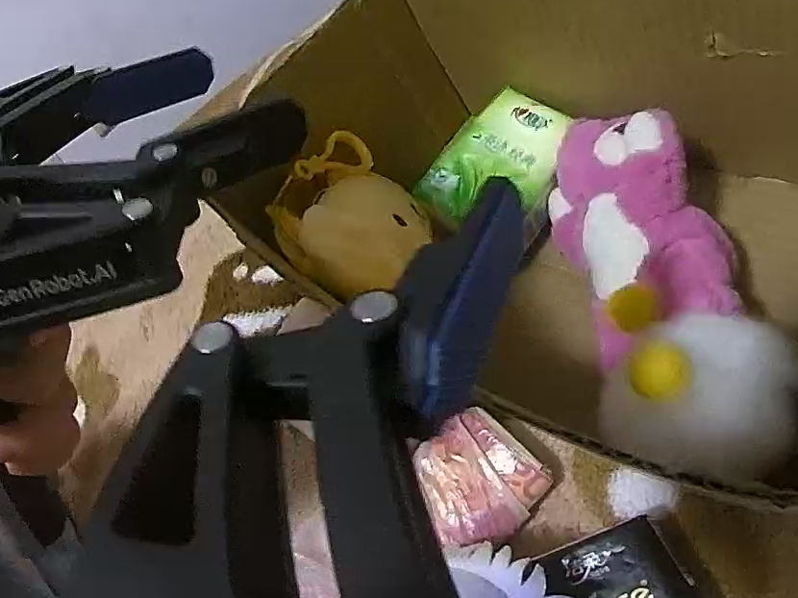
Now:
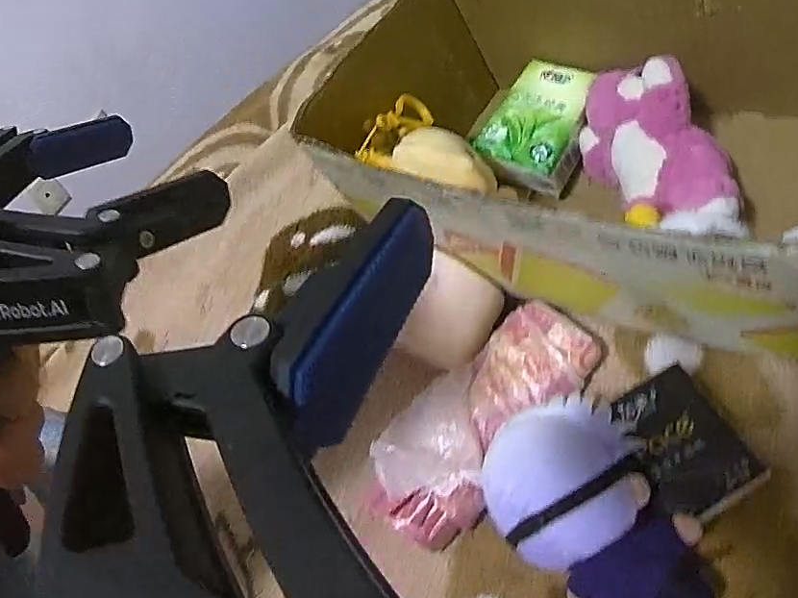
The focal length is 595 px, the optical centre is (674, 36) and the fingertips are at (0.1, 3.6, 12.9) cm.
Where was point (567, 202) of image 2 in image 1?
[528, 274]
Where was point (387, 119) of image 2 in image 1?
[309, 165]
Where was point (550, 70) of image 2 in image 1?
[523, 108]
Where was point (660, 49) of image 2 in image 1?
[654, 98]
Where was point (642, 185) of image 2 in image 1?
[617, 279]
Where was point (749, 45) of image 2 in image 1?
[772, 98]
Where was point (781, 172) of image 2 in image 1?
out of view
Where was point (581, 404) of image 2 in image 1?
[510, 567]
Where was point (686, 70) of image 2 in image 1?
[685, 130]
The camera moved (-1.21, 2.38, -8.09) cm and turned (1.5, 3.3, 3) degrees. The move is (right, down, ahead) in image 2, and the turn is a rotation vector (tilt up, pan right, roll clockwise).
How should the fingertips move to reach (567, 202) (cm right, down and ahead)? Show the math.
Match in image 1: (528, 274)
Lens distortion: too large to triangulate
Depth ~ 31.6 cm
Right of the camera ~ -5.9 cm
Down from the camera ~ 9.2 cm
From the fingertips = (right, down, depth) - fingertips = (-5.9, 9.2, 31.6) - (0.1, 3.6, 12.9) = (-6.0, 5.6, 18.7) cm
Between the fingers? no
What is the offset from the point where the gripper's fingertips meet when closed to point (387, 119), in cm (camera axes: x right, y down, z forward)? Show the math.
Match in image 1: (309, 165)
Lens distortion: too large to triangulate
Depth ~ 27.8 cm
Right of the camera ~ -14.7 cm
Down from the camera ~ 4.3 cm
From the fingertips = (right, down, depth) - fingertips = (-14.7, 4.3, 27.8) - (0.1, 3.6, 12.9) = (-14.8, 0.7, 14.9) cm
Between the fingers? no
